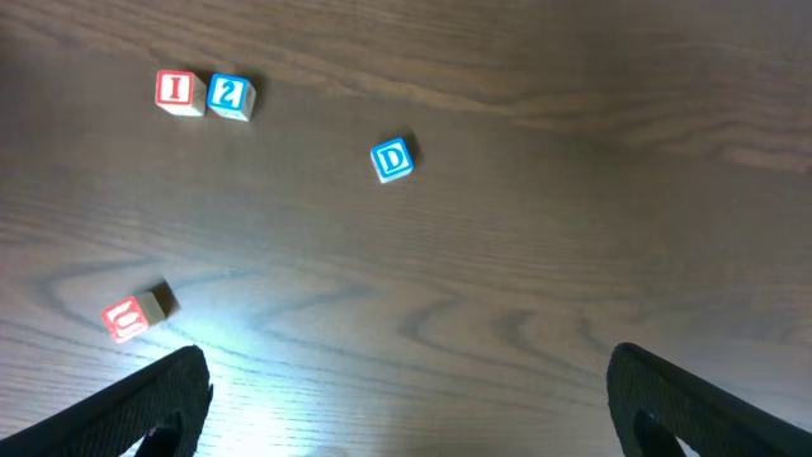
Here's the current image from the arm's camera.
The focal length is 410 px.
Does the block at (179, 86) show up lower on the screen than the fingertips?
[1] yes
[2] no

2

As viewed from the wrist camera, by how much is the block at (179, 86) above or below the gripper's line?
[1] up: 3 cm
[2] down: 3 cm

1

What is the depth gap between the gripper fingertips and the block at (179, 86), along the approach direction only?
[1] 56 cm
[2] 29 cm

2

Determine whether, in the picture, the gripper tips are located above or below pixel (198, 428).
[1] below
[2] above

2

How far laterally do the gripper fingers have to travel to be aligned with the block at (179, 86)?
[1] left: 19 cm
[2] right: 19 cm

1

